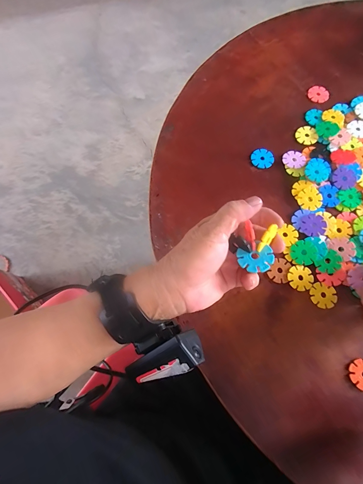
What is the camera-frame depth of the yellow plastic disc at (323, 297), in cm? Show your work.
Opposite edges: (309, 295), (337, 295)
Actual size parallel to the image plane ≈ 3.4 cm
Apparent size = 337 - 309 = 28 px
Focal length ≈ 260 px
Distance = focal length · actual size / apparent size = 260 · 3.4 / 28 = 31.6 cm
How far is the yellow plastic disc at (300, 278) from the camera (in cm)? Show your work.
Opposite edges: (287, 278), (314, 278)
Actual size parallel to the image plane ≈ 3.3 cm
Apparent size = 314 - 287 = 27 px
Distance = focal length · actual size / apparent size = 260 · 3.3 / 27 = 31.8 cm
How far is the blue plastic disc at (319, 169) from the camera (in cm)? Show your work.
Opposite edges: (304, 171), (331, 171)
Actual size parallel to the image plane ≈ 3.8 cm
Apparent size = 331 - 304 = 27 px
Distance = focal length · actual size / apparent size = 260 · 3.8 / 27 = 36.6 cm
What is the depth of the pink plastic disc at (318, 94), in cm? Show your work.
Opposite edges: (306, 95), (329, 95)
Actual size parallel to the image plane ≈ 3.7 cm
Apparent size = 329 - 306 = 23 px
Distance = focal length · actual size / apparent size = 260 · 3.7 / 23 = 41.8 cm
